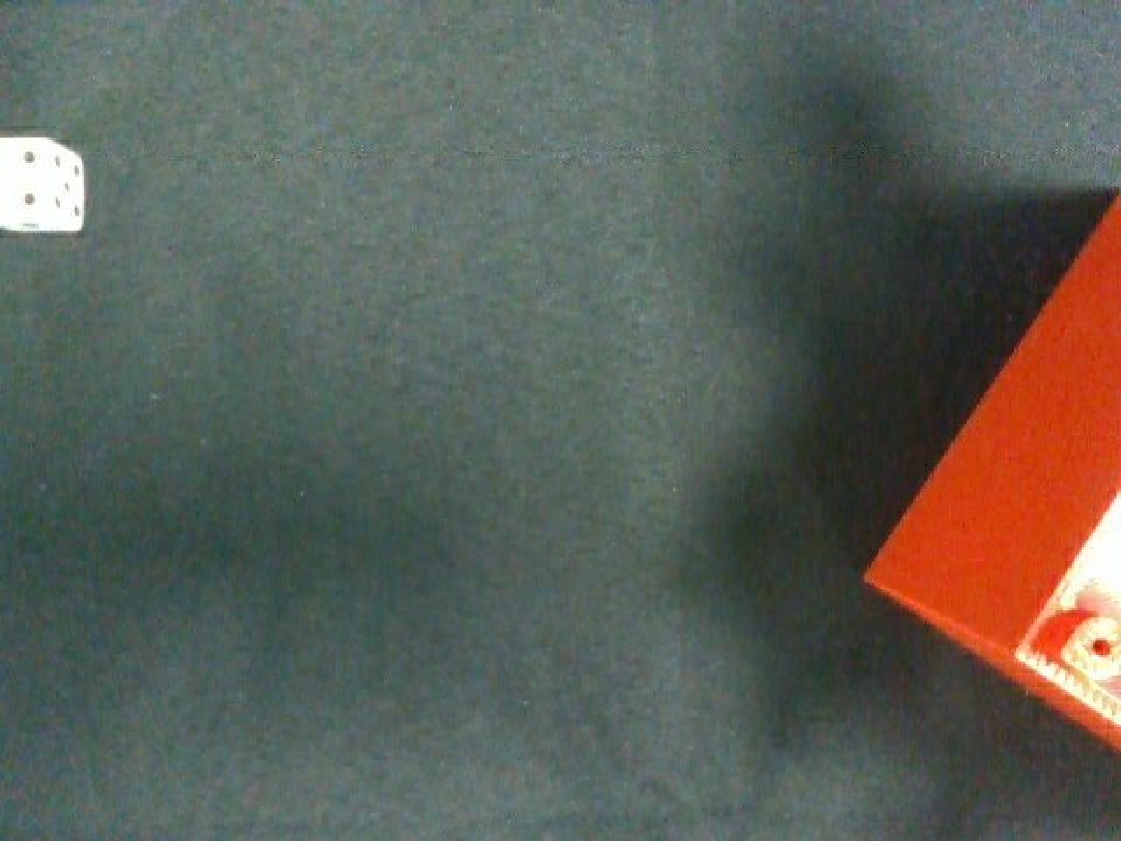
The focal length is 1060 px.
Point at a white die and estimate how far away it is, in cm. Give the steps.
Location: (39, 186)
Edge pixels: (42, 137), (42, 232)
Apparent span = 232 − 137 = 95 px
Physical span ≈ 1.9 cm
Depth = focal length × physical span ÷ apparent span = 1060 × 1.9 ÷ 95 = 21.2 cm
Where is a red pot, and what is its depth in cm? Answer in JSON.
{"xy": [1006, 528], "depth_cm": 17.9}
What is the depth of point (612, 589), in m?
0.230
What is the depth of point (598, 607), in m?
0.230
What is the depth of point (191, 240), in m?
0.233
